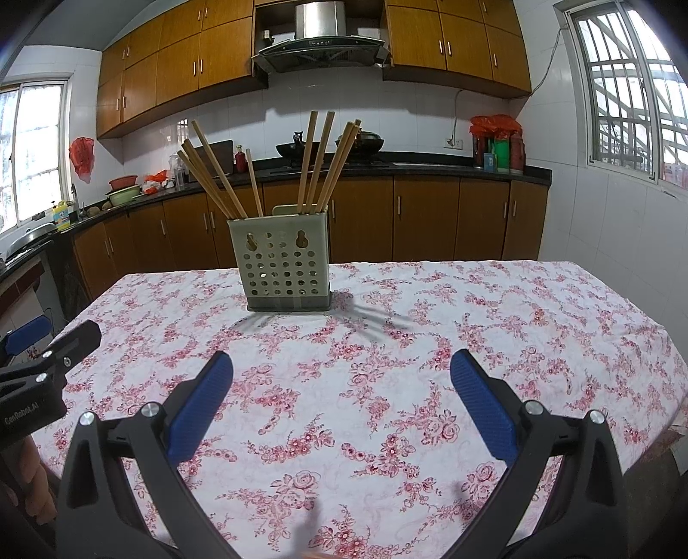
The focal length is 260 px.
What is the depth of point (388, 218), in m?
1.508
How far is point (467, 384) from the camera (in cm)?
9.3
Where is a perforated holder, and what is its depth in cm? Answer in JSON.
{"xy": [280, 251], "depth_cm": 34.2}
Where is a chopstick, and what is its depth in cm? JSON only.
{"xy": [311, 187], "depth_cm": 29.2}
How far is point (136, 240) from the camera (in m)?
1.537
